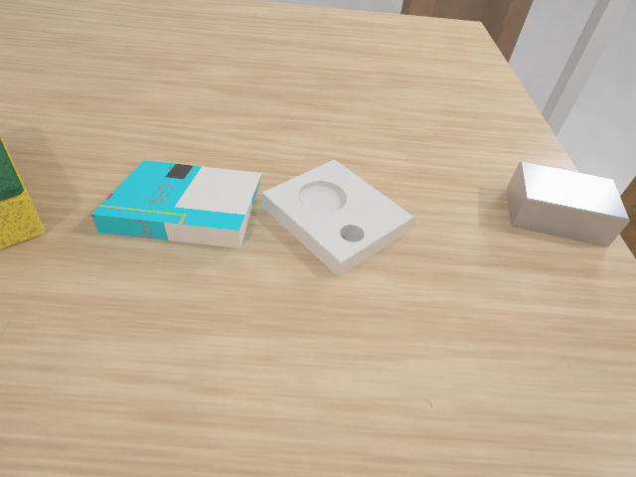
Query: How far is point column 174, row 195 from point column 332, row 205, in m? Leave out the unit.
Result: 0.09
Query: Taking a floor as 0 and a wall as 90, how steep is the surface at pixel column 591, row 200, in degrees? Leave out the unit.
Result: 0
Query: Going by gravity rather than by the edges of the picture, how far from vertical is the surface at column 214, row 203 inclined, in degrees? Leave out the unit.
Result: 79
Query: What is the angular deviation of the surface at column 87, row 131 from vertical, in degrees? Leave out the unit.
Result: 90
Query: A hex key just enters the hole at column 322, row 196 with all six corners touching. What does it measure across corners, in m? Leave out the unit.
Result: 0.03
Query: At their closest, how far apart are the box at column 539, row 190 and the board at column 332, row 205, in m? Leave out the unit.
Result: 0.06
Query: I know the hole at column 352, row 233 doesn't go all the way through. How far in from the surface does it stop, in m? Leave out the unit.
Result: 0.01
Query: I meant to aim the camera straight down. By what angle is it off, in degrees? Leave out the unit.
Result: 44
